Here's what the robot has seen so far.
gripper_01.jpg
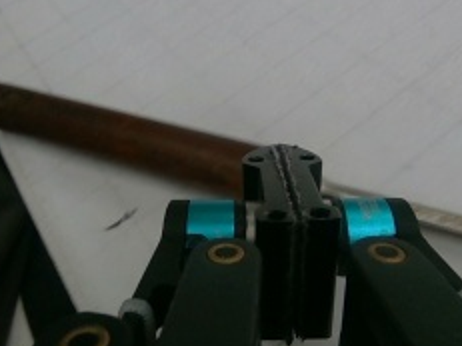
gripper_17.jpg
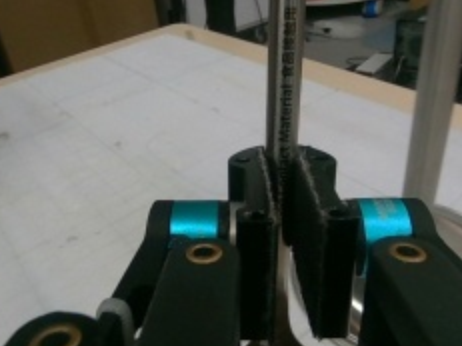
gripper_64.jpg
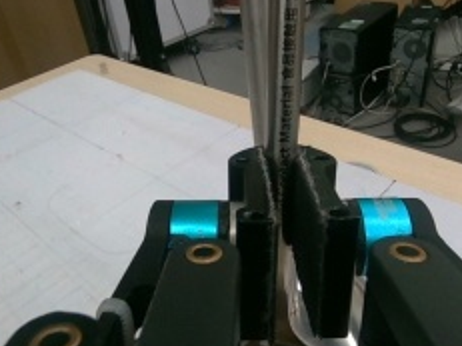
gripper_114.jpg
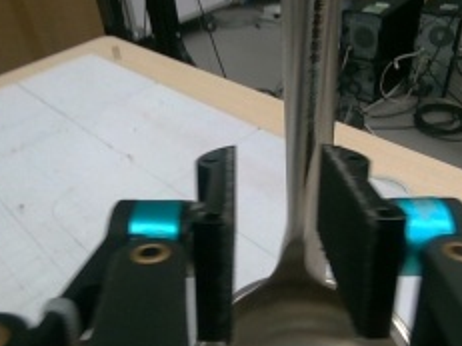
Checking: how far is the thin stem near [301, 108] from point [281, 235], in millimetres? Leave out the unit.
239
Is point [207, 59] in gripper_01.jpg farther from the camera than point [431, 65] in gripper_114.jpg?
No
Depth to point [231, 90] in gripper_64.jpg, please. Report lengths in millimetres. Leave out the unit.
2242
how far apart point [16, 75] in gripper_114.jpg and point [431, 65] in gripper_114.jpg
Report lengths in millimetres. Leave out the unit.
1536
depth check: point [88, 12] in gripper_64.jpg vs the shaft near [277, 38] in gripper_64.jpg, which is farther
point [88, 12] in gripper_64.jpg
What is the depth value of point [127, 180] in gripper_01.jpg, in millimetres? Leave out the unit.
143
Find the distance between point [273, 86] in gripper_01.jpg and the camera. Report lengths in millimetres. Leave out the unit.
148
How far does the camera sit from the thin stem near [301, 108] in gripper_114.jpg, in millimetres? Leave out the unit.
137
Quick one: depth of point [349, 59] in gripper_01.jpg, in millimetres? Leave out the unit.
147
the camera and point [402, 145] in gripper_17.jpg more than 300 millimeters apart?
Yes
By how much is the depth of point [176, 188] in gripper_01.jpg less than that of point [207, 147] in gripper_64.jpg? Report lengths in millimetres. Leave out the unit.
368
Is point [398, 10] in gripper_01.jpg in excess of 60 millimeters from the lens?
Yes
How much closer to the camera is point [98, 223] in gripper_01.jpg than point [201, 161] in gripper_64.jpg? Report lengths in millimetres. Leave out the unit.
345
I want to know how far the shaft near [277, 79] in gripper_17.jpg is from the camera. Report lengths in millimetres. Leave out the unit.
95
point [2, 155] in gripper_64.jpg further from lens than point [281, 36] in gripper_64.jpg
Yes
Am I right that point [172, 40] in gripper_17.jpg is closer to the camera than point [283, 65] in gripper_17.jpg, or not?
No
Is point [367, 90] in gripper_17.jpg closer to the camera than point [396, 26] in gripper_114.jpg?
Yes
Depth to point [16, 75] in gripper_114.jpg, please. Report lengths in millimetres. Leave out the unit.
701
